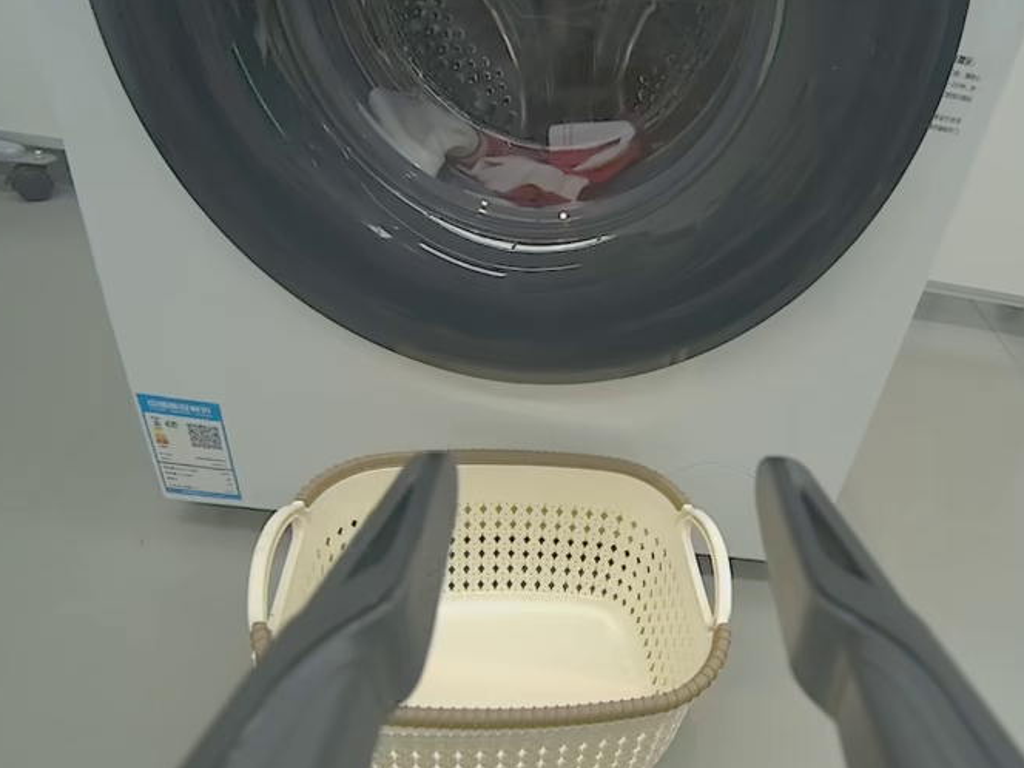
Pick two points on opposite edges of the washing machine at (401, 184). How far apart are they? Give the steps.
Real size ≈ 55.2 cm
Opposite edges: (76, 184), (960, 184)
Size in the image = 960 - 76 = 884 px
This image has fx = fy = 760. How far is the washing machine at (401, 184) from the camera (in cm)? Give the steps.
Distance from the camera = focal length · real size / size in the image = 760 · 55.2 / 884 = 47.5 cm
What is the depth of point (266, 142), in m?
0.448
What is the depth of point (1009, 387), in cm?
104.1
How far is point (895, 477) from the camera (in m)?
0.831
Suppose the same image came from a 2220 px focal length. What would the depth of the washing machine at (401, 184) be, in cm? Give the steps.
Distance from the camera = focal length · real size / size in the image = 2220 · 55.2 / 884 = 138.6 cm
